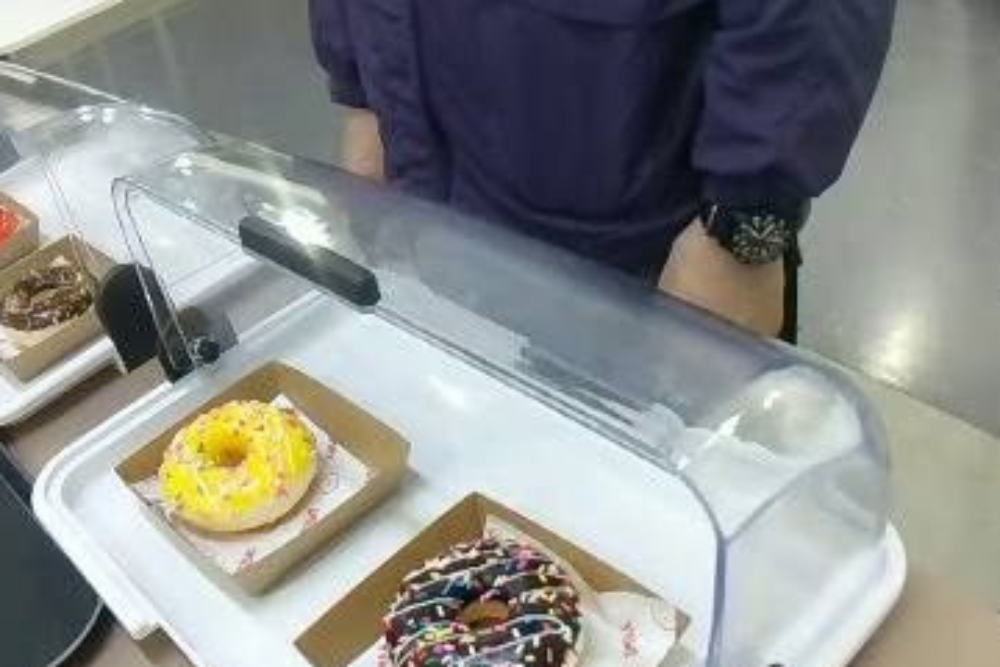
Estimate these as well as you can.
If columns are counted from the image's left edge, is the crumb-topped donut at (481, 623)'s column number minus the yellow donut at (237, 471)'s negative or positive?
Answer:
positive
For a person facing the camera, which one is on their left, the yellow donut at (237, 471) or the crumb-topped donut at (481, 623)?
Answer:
the crumb-topped donut
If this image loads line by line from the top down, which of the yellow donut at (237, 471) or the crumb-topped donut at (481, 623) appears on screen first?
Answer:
the yellow donut
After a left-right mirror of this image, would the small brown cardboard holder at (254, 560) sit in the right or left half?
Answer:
right
